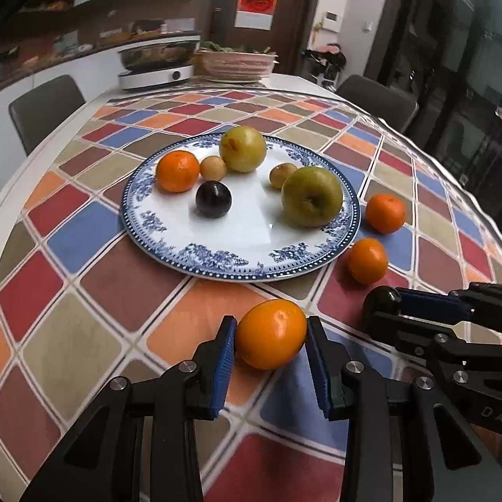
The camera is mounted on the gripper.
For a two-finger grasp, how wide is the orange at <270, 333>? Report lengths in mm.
31 mm
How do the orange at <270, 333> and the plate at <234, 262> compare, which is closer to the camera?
the orange
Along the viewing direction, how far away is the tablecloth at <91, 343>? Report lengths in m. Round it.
0.11 m
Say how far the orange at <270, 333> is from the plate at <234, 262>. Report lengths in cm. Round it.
6 cm
